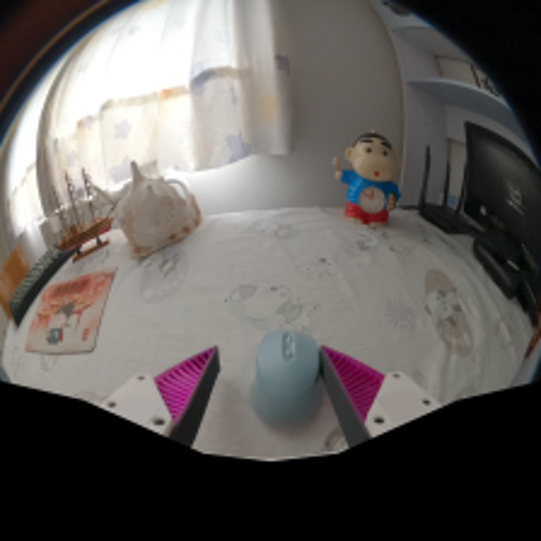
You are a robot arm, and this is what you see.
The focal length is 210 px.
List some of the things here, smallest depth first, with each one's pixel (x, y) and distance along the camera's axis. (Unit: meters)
white conch shell: [155, 213]; 0.348 m
cartoon boy figurine: [373, 192]; 0.402 m

